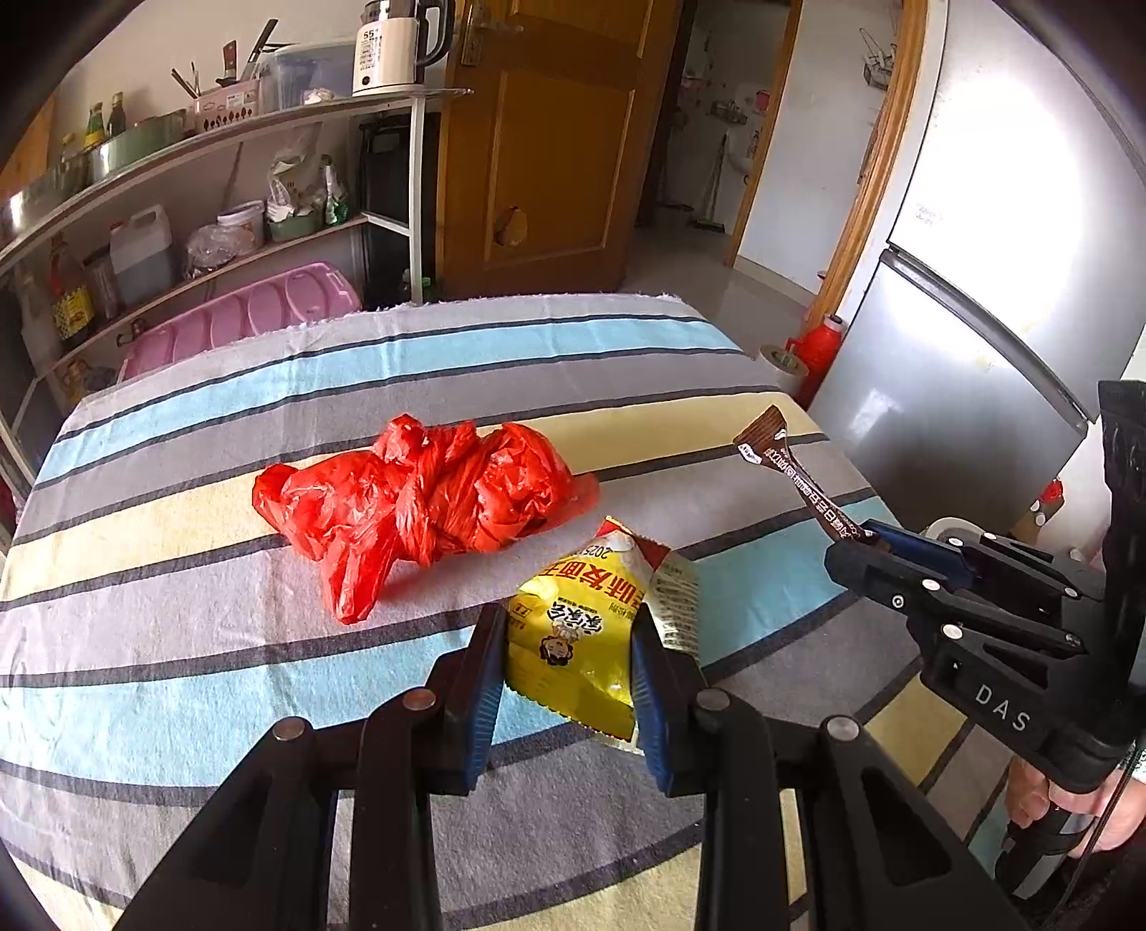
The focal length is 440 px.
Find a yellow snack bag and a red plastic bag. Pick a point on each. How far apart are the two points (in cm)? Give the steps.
Yellow snack bag: at (571, 619), depth ≈ 10.7 cm
Red plastic bag: at (427, 493), depth ≈ 13.5 cm
Gap across the image ≈ 5.5 cm
Depth gap = 13.5 − 10.7 = 2.8 cm
Total distance = √(gap across the image² + depth gap²) = √(5.5² + 2.8²) = 6.2 cm
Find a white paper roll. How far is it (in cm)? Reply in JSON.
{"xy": [786, 367], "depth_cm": 90.6}
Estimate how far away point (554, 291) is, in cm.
136.2
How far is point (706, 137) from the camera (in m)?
2.380
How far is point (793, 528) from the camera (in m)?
0.204
